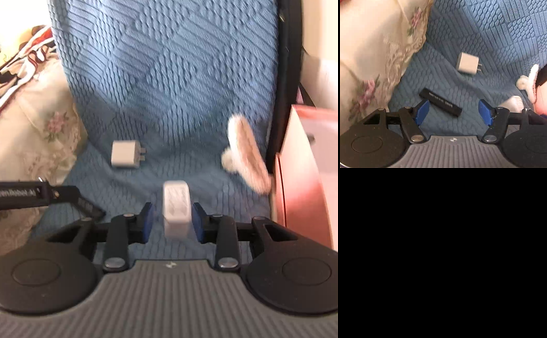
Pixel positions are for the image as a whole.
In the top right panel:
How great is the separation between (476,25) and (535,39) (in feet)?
0.450

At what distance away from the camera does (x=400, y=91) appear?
0.702 ft

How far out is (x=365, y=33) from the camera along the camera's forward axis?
110mm

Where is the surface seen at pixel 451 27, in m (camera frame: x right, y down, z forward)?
(0.014, -0.107, 0.219)

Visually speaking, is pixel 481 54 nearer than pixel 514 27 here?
No

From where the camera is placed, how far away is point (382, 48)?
0.147m

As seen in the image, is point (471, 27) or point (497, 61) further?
point (497, 61)

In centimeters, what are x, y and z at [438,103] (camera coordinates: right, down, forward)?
(-0.9, 3.4, 21.4)

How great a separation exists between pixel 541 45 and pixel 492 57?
0.124m

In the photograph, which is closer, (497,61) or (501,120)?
(501,120)

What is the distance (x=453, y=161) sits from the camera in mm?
49

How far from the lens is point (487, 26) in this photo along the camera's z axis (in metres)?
0.205

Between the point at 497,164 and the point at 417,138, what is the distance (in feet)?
0.146

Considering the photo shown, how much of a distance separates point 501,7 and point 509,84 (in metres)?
0.193

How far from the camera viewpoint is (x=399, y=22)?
0.163m

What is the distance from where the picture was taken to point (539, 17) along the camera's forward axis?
0.524 ft

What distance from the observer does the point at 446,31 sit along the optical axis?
226 millimetres
